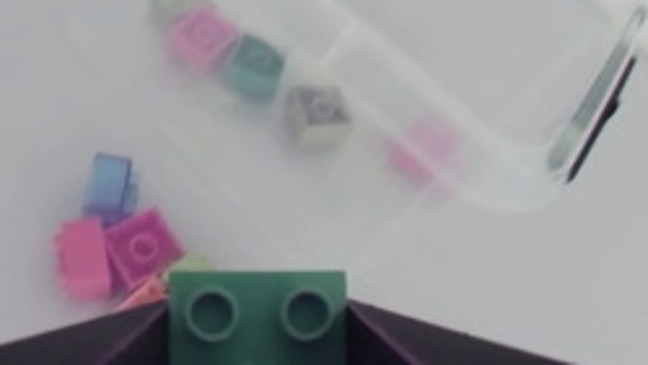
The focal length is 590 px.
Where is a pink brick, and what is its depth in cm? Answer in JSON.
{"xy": [79, 242], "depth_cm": 25.9}
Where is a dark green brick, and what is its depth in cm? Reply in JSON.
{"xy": [257, 322], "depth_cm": 9.5}
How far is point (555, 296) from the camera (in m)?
0.33
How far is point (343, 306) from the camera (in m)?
0.10
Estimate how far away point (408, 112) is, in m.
0.15
